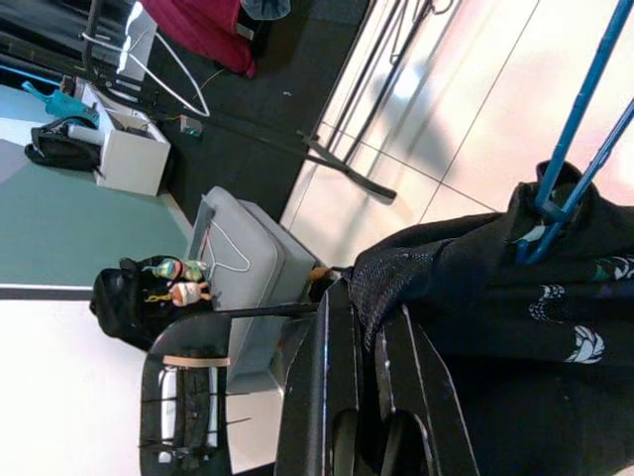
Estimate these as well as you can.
1. Is the camera closer to the spot at (434, 381) than to the spot at (454, 89)?
yes
2. Where along the depth axis is the spot at (527, 16), counting from the camera? Reply in plain English.
Somewhere near 98.1 centimeters.
3. The spot at (226, 335) or the spot at (177, 295): which one is nearer the camera? Reply in plain English.
The nearer one is the spot at (226, 335).
4. Camera distance of the spot at (540, 25)? Reply in plain English.
96.0 centimeters or so.
5. Say whether the spot at (36, 419) is located less than 60 centimeters from the camera that shot this.
no
